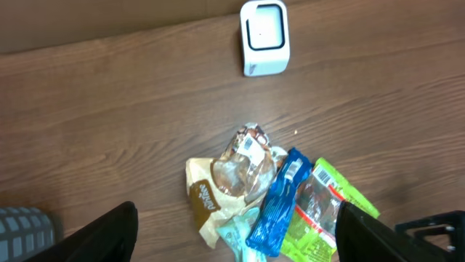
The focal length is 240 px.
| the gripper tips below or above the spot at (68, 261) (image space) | above |
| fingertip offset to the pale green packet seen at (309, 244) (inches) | right by 5; down by 11; forward by 8 |
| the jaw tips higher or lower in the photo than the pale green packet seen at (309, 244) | higher |
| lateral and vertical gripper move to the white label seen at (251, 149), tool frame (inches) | right by 1; down by 6 |
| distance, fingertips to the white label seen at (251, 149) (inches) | 13 |
